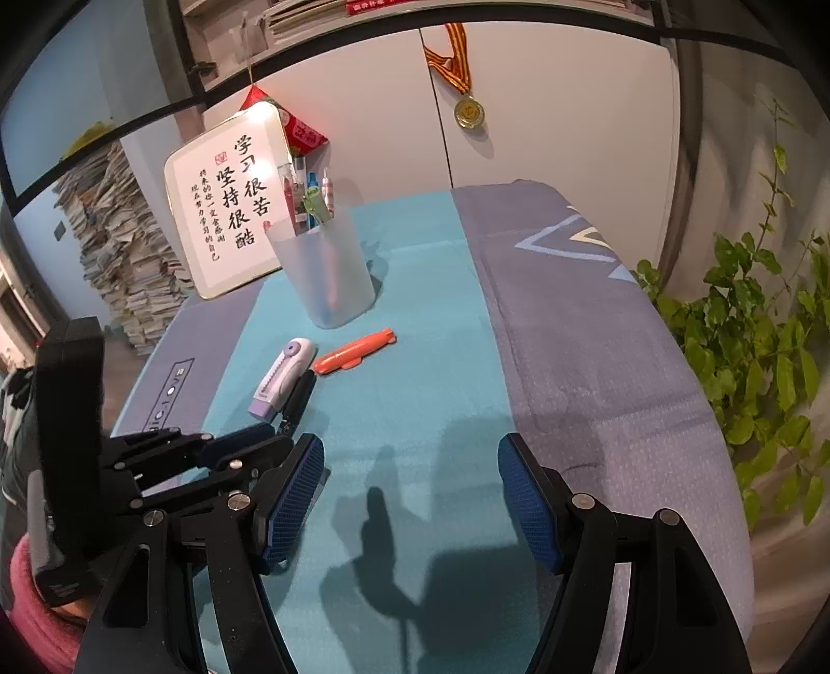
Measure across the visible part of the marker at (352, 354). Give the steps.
Physical size: about 7.0 cm
Edges: (314, 372), (395, 335)
Size in the image = sqrt((395 - 314)^2 + (372 - 335)^2) = 89 px
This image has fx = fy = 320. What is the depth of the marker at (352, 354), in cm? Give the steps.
Distance = focal length * physical size / size in the image = 320 * 7.0 / 89 = 25.2 cm
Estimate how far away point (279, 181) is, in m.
0.346
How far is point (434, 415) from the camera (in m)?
0.202
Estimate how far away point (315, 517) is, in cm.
16.6
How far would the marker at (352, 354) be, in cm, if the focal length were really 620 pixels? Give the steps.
Distance = focal length * physical size / size in the image = 620 * 7.0 / 89 = 48.8 cm
